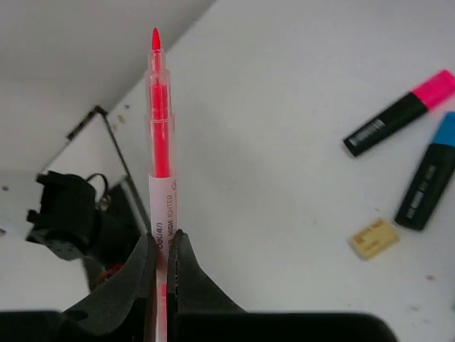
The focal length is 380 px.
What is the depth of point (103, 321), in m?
0.069
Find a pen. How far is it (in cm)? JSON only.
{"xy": [161, 122], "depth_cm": 12.1}
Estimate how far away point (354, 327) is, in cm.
3.3
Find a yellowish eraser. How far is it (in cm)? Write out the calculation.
Pixel: (378, 235)
Opposite edges: (356, 251), (391, 227)
Apparent size = √((391 - 356)² + (251 - 227)²) = 42 px
Physical size ≈ 3.5 cm
Distance = focal length · physical size / apparent size = 380 · 3.5 / 42 = 31.7 cm
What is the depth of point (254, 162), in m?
0.443
